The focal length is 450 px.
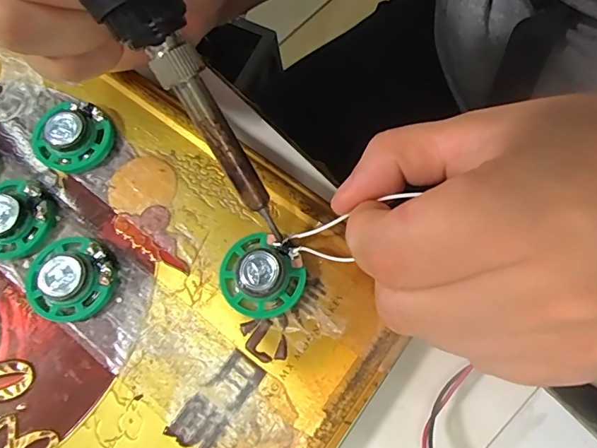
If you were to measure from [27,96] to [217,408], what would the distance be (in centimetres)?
13.9

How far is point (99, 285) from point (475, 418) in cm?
13.2

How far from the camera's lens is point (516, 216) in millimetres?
85

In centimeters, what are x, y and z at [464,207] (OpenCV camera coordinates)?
(3.5, -0.3, 9.1)

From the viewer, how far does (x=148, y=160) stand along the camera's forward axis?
167 millimetres

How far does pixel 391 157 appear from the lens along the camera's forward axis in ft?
0.43

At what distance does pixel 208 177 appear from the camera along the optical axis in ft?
0.54

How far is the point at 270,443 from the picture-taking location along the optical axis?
136 millimetres

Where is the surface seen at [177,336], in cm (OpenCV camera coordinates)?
(-3.9, 3.6, 14.7)

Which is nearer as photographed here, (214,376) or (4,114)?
(214,376)

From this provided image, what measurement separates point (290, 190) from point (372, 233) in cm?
6.0

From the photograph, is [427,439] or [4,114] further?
[4,114]

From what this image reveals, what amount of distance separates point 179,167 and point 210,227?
27 millimetres

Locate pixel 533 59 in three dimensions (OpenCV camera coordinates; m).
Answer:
(0.139, -0.098, 0.256)

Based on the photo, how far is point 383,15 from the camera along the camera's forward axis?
0.42 metres

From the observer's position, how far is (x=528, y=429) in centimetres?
14.3

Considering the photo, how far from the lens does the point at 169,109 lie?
0.17 m

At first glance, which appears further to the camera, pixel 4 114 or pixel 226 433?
pixel 4 114

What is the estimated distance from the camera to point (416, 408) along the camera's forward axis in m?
0.15

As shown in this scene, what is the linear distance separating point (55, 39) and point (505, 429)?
179mm

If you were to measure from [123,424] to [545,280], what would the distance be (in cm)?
12.8
